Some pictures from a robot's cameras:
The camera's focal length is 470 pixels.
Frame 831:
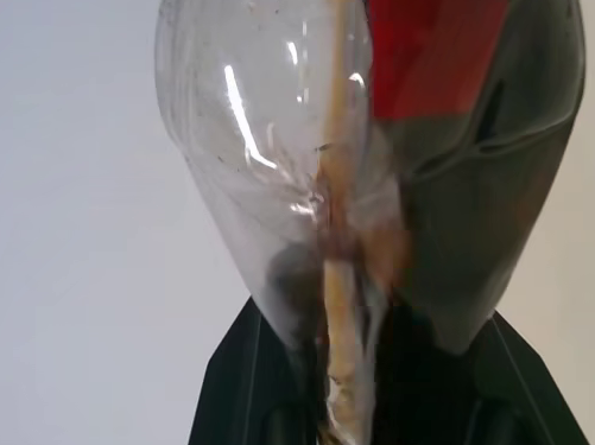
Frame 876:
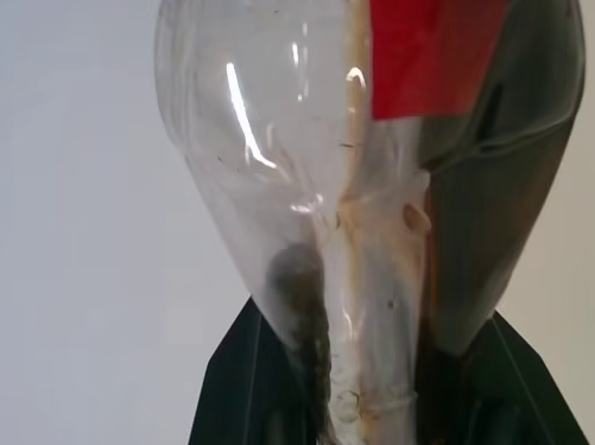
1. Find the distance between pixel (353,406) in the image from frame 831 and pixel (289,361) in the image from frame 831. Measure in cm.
1.2cm
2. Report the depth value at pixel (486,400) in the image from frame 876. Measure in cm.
6.3cm
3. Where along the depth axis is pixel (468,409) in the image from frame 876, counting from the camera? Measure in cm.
6.5cm
